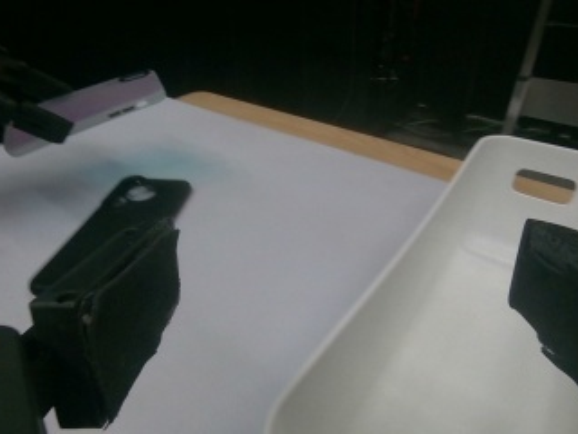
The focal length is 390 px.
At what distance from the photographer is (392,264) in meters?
0.18

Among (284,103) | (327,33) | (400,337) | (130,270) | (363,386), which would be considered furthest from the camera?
(284,103)

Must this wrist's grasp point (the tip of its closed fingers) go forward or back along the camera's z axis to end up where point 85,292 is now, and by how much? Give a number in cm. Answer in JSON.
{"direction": "back", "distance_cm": 4.9}

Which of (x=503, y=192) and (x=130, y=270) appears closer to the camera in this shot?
(x=130, y=270)

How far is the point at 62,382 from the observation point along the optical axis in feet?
0.21

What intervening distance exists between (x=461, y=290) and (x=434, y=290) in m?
0.02

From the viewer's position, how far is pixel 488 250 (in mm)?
316

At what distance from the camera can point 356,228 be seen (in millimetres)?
355

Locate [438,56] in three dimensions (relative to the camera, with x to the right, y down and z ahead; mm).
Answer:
(697, -746, 1794)

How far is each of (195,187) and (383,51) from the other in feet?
5.68

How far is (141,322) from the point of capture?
7.7 centimetres

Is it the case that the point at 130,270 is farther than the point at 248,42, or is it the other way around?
the point at 248,42

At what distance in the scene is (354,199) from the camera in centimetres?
39.3

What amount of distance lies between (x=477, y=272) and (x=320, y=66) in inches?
53.66

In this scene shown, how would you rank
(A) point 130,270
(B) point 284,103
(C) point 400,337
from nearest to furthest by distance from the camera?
1. (A) point 130,270
2. (C) point 400,337
3. (B) point 284,103

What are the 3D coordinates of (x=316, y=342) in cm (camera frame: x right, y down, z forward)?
(1.9, 8.3, 25.9)

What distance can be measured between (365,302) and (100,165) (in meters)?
0.42

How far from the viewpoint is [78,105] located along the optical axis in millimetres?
380

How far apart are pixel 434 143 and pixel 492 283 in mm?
1737

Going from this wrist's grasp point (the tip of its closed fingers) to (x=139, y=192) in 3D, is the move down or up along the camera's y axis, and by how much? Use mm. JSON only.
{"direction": "up", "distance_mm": 31}

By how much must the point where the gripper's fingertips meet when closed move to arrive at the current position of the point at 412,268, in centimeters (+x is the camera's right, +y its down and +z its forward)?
(5.4, 2.2, 9.9)

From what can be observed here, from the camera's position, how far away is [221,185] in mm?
428

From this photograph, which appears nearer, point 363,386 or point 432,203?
point 363,386

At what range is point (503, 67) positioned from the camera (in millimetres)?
1692

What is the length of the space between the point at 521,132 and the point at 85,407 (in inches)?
86.69

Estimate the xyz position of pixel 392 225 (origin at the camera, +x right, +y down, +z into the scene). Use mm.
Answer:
(96, 7, 358)

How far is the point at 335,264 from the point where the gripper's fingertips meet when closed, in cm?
21.1
